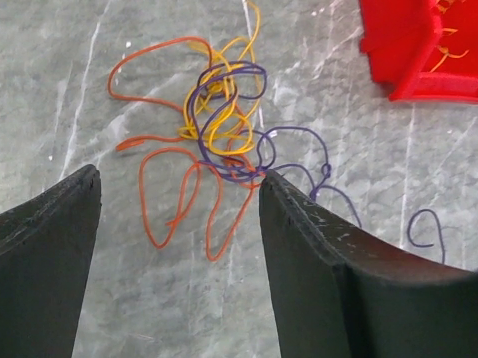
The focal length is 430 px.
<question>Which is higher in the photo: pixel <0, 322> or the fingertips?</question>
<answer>the fingertips</answer>
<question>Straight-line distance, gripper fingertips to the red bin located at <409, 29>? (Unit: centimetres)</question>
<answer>27.5 centimetres</answer>
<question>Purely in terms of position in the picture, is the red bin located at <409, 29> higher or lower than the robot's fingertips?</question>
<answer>higher</answer>
